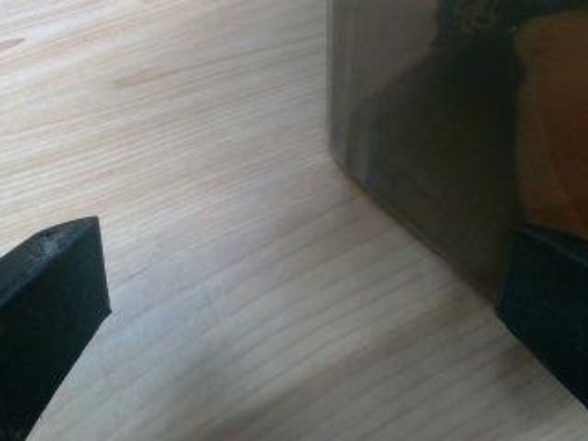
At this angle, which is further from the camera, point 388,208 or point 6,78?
point 6,78

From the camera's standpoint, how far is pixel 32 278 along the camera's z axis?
0.06 metres

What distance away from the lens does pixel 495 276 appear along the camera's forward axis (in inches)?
4.70

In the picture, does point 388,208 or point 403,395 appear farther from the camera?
point 388,208

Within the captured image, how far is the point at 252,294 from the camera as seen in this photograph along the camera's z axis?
13.1 cm

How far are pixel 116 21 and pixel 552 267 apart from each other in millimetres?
212

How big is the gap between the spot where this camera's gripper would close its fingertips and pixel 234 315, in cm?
3.6

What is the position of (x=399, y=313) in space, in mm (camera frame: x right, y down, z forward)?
(34, 30, 131)

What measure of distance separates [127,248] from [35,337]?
0.265 ft

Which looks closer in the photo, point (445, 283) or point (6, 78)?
point (445, 283)

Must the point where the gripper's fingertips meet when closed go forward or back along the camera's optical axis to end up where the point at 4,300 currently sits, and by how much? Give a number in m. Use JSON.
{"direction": "back", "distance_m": 0.060}

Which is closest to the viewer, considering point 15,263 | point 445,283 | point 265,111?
point 15,263

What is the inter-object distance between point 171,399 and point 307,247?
65 mm

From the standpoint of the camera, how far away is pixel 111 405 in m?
0.11

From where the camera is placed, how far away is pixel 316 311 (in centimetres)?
13.0

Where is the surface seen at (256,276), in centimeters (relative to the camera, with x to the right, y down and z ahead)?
(-1.3, 1.9, 13.4)

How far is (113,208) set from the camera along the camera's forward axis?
0.14 metres

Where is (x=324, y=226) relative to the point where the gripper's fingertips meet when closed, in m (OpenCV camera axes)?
(0.009, -0.004, 0.031)

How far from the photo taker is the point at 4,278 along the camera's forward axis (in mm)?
57

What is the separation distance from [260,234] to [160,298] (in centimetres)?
4.0

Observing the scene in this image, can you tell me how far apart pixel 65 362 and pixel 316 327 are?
78mm

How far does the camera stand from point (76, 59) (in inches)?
7.11

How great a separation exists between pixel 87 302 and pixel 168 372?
0.183 feet

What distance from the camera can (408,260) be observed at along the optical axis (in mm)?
139

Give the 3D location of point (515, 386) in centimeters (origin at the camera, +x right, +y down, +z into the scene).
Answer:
(6.5, 4.9, 12.2)

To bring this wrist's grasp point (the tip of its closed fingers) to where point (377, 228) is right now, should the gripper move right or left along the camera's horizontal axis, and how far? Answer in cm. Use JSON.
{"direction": "right", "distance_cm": 2.8}

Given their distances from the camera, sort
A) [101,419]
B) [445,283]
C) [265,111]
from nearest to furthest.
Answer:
[101,419] → [445,283] → [265,111]
